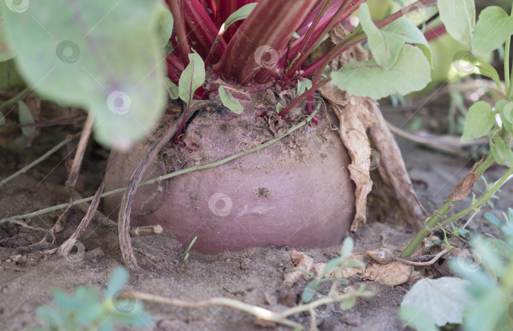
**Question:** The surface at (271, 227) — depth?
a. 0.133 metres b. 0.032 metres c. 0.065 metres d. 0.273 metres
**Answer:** d.

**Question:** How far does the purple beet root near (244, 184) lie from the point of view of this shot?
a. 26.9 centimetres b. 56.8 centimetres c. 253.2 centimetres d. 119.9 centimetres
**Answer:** a.

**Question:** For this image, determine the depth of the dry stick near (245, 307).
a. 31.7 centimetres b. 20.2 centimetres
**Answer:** b.

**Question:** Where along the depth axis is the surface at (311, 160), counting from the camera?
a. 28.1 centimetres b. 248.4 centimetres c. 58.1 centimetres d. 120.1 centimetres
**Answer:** a.

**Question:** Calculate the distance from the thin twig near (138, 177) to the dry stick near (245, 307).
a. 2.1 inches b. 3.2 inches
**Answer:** b.

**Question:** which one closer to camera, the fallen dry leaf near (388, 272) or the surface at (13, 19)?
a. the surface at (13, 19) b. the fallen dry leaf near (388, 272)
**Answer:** a.

